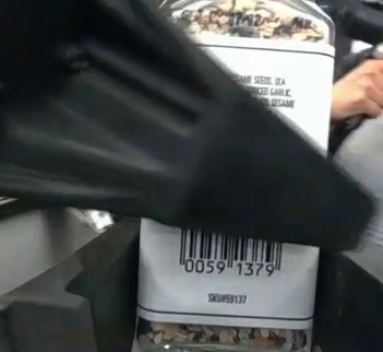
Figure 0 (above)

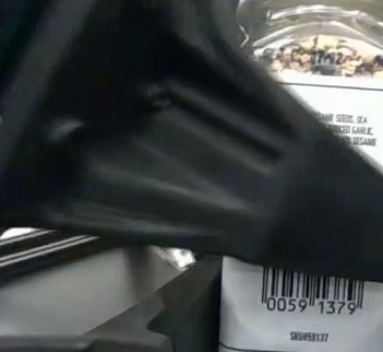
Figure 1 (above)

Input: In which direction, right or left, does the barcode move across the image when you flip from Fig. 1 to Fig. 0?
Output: left
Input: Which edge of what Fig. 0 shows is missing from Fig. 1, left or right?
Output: right
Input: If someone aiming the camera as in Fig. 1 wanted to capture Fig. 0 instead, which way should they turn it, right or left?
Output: right
